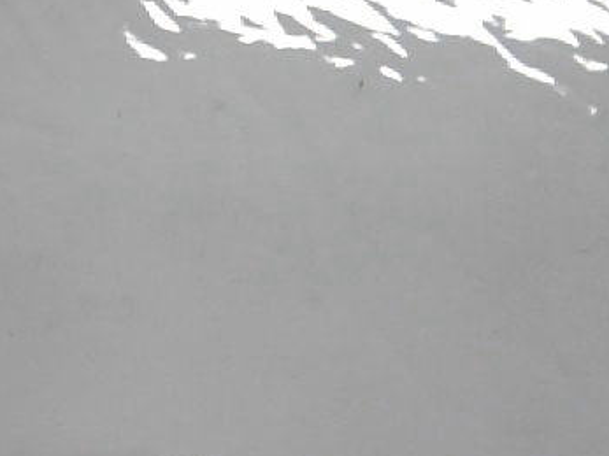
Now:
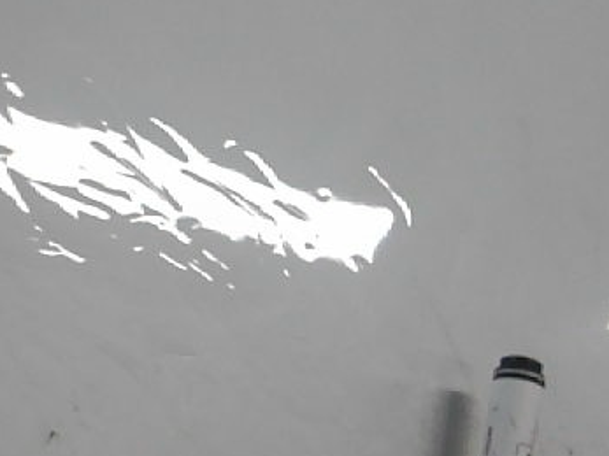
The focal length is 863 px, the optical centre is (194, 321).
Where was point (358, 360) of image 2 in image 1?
out of view
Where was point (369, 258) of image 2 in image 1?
out of view
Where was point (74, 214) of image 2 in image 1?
out of view
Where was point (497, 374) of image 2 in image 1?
out of view
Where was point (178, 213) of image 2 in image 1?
out of view
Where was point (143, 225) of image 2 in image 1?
out of view
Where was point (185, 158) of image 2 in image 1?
out of view
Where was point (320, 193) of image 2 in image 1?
out of view
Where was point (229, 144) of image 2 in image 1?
out of view
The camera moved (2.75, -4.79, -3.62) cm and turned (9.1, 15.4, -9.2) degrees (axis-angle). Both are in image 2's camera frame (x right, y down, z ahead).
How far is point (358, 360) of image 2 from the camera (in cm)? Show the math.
Match in image 1: out of view, so can't triangulate
Estimated depth ≈ 27.7 cm
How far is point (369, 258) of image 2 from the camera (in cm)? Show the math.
Match in image 1: out of view, so can't triangulate
Estimated depth ≈ 28.5 cm
